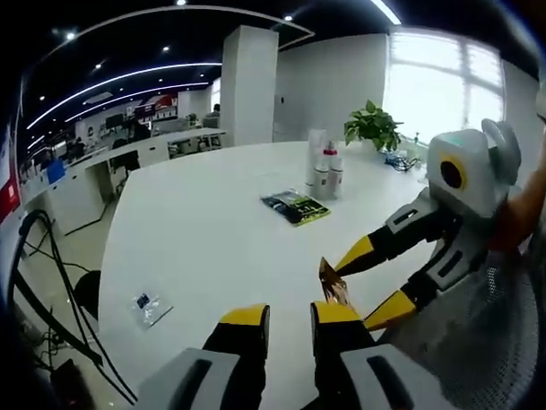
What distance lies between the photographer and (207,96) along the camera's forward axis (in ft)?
16.439

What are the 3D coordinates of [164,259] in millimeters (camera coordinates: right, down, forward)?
(-186, 89, 274)

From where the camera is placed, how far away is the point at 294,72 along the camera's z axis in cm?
288.3

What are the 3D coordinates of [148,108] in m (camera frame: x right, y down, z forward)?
(-3.287, -2.562, 3.675)

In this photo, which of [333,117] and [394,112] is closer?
[394,112]

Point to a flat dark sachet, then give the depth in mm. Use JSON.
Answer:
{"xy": [297, 207], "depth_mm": 437}

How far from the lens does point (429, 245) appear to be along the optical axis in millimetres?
306

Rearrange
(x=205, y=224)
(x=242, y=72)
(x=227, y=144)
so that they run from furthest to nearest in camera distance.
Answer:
1. (x=227, y=144)
2. (x=242, y=72)
3. (x=205, y=224)

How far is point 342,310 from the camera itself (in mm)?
84

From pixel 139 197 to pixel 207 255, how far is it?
388mm

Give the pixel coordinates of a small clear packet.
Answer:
(151, 307)

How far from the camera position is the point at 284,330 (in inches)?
7.13

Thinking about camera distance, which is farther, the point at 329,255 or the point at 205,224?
the point at 205,224

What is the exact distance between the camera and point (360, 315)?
0.629 ft

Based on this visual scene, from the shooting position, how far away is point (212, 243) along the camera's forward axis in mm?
320

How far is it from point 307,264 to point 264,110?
9.786 ft

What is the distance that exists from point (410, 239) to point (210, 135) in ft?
8.703

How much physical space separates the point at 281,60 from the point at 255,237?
402.2 cm

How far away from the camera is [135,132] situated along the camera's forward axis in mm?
2766
